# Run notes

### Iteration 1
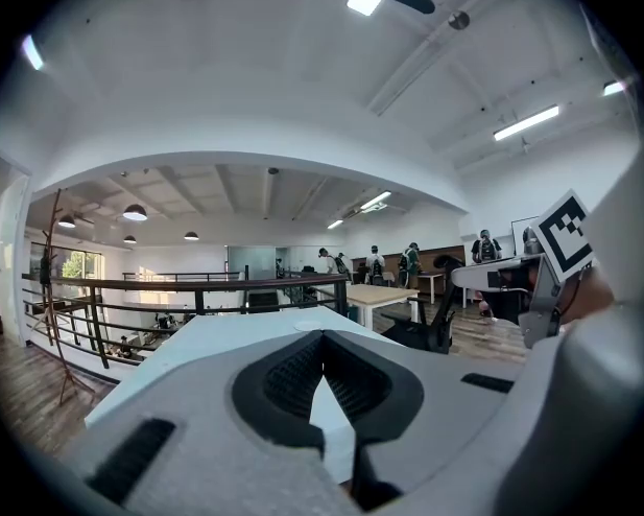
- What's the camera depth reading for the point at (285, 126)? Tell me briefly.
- Close to 1.35 meters.
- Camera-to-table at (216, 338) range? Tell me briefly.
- Close to 0.63 meters.
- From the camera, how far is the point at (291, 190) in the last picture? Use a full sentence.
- The point at (291, 190) in the last picture sits about 4.87 meters away.
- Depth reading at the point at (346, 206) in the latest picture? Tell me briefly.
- Approximately 5.58 meters.

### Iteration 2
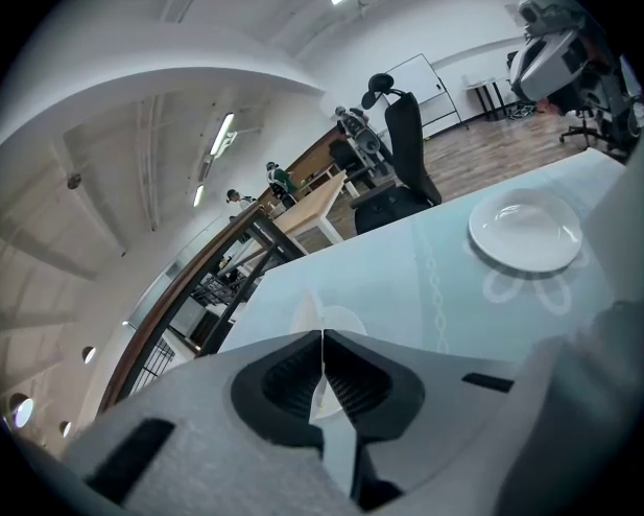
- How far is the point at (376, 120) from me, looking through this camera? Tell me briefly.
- About 2.76 meters from the camera.
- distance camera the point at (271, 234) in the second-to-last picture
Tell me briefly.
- Maybe 6.08 meters.
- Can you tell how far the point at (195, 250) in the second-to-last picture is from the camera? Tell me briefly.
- About 5.00 meters.

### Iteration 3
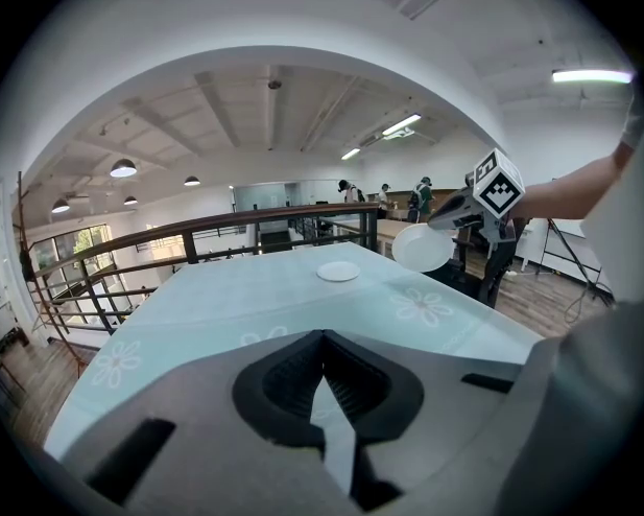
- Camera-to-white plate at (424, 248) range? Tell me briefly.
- Close to 0.35 meters.
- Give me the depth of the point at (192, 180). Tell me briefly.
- It's roughly 3.95 meters from the lens.
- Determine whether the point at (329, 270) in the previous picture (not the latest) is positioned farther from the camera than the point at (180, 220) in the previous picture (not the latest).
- nope
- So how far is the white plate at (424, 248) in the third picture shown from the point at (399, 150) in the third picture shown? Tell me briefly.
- Somewhere around 5.91 meters.
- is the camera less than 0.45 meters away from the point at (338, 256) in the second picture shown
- yep
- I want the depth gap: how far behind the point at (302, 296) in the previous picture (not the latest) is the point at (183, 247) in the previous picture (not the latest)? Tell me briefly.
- Depth difference is 3.98 meters.
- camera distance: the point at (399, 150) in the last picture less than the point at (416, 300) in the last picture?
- nope
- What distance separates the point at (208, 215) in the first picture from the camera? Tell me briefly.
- 5.22 meters.
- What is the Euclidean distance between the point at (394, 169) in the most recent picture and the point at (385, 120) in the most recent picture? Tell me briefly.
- Approximately 1.88 meters.
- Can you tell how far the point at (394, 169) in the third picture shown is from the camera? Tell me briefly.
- Around 4.82 meters.
